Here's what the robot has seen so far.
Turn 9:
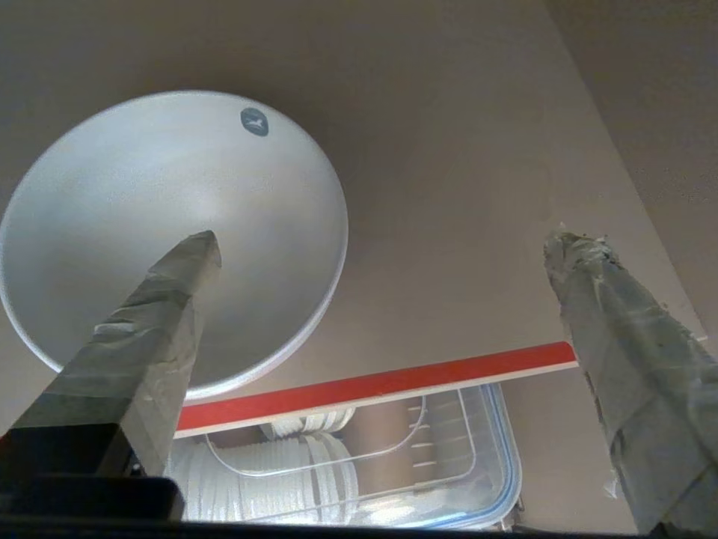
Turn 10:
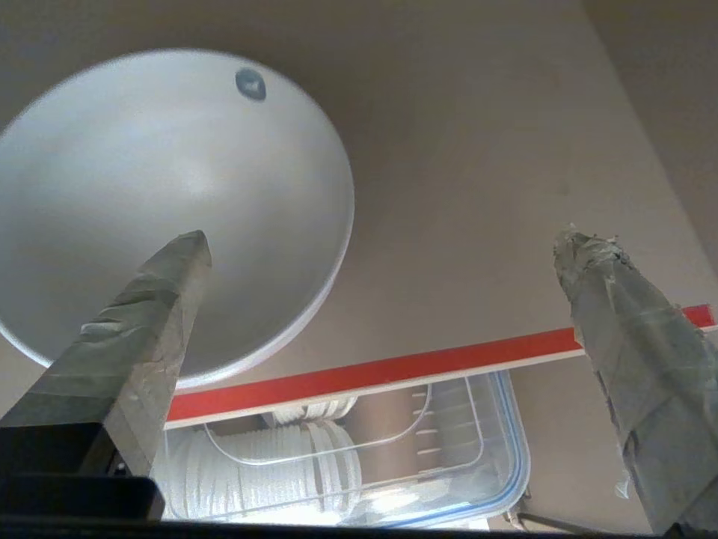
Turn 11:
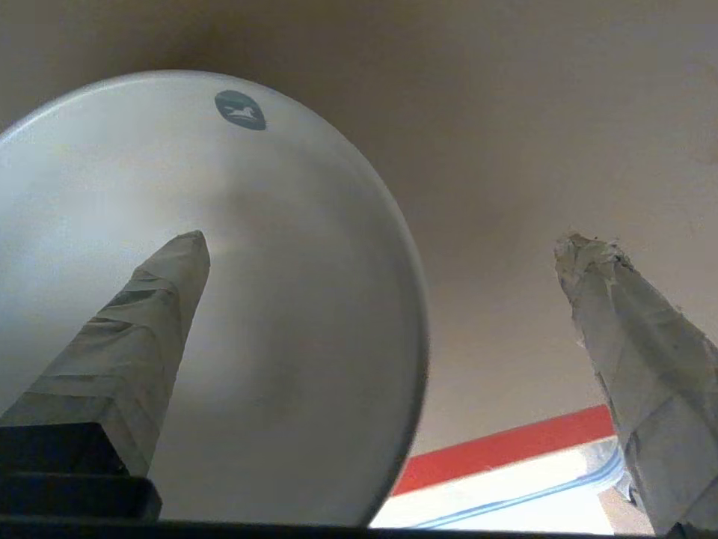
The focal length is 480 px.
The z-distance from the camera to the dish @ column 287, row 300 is 156 millimeters.
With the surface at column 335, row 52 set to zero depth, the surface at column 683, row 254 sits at -26 millimeters.
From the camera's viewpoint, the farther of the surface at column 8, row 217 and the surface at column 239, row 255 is the surface at column 239, row 255.
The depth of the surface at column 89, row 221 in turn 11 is 138 millimeters.
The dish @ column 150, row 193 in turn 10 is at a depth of 202 millimeters.
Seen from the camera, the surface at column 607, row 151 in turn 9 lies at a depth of 261 millimeters.
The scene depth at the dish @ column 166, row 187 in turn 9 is 219 millimeters.
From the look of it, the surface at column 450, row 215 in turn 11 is 165 millimeters from the camera.
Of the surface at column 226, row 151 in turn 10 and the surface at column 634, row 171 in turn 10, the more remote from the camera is the surface at column 634, row 171 in turn 10.
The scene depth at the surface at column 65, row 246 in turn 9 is 180 millimeters.
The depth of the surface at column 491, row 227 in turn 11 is 163 millimeters.
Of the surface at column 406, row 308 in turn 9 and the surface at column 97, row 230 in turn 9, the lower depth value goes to the surface at column 97, row 230 in turn 9.
